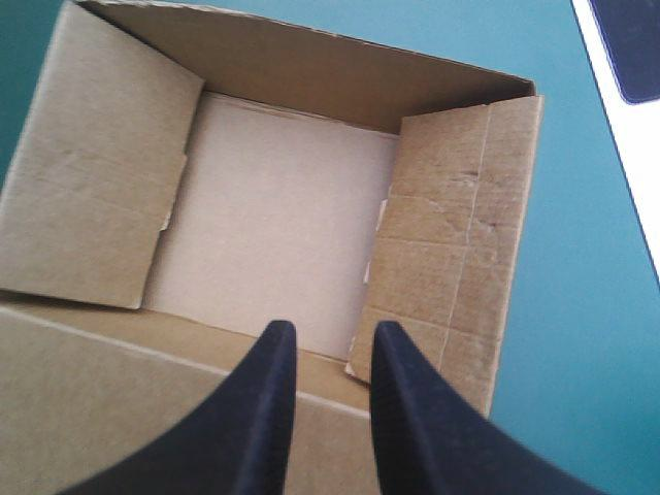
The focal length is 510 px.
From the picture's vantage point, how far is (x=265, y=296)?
0.376 m

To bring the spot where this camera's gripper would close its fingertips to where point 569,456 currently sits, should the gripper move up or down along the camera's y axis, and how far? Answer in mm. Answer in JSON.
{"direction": "down", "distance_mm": 123}

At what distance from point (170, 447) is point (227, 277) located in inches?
12.51

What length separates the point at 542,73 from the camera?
1.304 feet

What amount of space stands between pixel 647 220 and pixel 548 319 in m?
0.103

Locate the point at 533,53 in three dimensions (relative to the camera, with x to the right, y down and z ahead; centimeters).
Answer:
(16.0, -13.3, 40.1)

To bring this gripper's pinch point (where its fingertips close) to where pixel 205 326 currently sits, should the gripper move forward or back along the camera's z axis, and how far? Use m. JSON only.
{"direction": "forward", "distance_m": 0.245}

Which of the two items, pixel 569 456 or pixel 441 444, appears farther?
pixel 569 456

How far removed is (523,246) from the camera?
0.371 metres

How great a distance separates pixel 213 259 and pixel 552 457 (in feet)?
0.894

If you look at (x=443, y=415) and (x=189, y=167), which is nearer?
(x=443, y=415)

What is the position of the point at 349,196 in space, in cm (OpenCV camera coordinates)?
(1.5, -2.1, 38.7)

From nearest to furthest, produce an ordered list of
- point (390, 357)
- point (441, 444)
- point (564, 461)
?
point (441, 444) < point (390, 357) < point (564, 461)

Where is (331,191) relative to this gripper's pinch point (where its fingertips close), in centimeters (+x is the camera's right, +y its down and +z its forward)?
(0.1, -5.7, 26.6)

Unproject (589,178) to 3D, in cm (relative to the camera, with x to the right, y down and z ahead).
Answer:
(19.2, -3.3, 37.8)

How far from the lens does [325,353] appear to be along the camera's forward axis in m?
0.364

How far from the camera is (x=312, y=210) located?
1.268ft

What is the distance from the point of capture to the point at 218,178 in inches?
15.89

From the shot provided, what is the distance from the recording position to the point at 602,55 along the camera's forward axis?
39.7cm

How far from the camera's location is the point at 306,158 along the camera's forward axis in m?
0.396

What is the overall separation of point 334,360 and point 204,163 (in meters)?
0.184

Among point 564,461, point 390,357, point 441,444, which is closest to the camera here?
point 441,444

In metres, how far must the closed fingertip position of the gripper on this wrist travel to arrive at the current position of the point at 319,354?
0.249

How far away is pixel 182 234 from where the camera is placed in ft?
1.303

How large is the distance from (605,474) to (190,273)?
12.52 inches

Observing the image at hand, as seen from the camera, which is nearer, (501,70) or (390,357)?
(390,357)

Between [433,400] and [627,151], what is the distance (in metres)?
0.369
